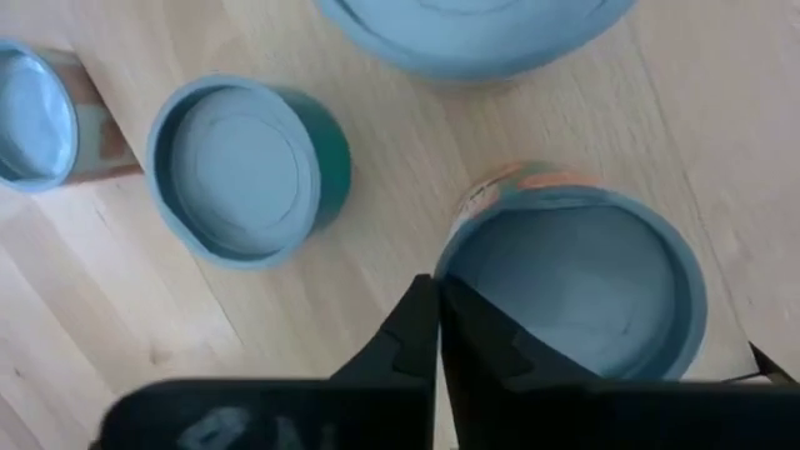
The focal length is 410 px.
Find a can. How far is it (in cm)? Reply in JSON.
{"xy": [65, 148], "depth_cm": 18.4}
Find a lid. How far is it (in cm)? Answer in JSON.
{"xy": [38, 113], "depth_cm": 18.2}
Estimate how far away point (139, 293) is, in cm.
25.7
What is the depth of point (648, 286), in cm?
10.6
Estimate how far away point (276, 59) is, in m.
0.159
